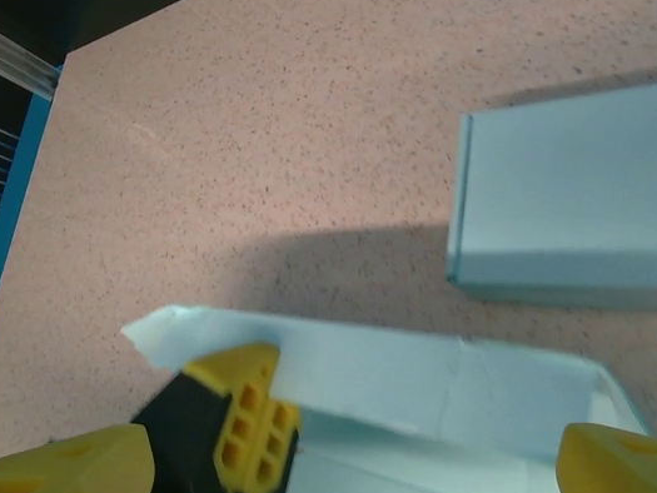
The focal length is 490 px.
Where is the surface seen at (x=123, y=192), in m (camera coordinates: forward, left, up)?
(0.537, 0.221, 0.058)

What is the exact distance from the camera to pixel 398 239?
13.09 inches

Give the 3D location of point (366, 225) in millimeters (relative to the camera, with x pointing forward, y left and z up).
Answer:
(351, -27, 15)

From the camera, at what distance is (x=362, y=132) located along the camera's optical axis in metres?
0.379

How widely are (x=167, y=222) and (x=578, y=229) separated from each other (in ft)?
1.215

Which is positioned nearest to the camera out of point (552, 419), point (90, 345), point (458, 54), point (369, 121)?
point (552, 419)

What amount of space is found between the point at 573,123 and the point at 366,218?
150 millimetres

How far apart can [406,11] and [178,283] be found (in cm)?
29.8

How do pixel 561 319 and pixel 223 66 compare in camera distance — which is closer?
pixel 561 319

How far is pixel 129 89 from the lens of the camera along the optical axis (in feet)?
1.957

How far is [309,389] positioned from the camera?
0.664 feet

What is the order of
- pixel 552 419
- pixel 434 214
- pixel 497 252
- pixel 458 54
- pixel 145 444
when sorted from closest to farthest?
pixel 145 444 → pixel 552 419 → pixel 497 252 → pixel 434 214 → pixel 458 54

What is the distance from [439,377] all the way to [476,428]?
0.023 metres

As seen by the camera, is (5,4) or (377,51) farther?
(5,4)

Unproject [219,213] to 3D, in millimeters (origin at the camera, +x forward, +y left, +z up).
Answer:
(441, 96, 29)

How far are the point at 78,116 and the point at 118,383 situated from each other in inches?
14.99

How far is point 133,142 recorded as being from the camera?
0.556 metres

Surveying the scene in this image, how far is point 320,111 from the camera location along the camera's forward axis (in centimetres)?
41.0

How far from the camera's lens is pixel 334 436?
313mm

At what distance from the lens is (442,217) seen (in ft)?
1.049

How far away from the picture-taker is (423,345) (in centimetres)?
18.5

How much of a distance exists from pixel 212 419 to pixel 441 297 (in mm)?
167

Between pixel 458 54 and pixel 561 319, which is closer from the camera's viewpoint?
pixel 561 319
